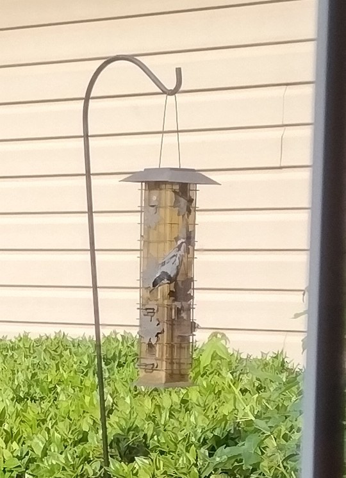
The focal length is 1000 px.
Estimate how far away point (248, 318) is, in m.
2.223
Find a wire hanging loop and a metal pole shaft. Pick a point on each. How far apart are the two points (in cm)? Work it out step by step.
Wire hanging loop: pixel (163, 131), depth: about 228.3 cm
Metal pole shaft: pixel (92, 225), depth: about 227.2 cm
Gap across the image: about 26.9 cm
Depth gap = 228.3 - 227.2 = 1.1 cm
Distance = sqrt(gap across the image^2 + depth gap^2) = sqrt(26.9^2 + 1.1^2) = 26.9 cm
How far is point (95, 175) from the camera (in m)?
2.290
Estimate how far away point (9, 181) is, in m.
2.331
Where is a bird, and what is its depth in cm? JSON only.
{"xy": [170, 266], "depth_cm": 213.6}
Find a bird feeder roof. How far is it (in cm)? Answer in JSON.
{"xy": [170, 175], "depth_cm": 213.1}
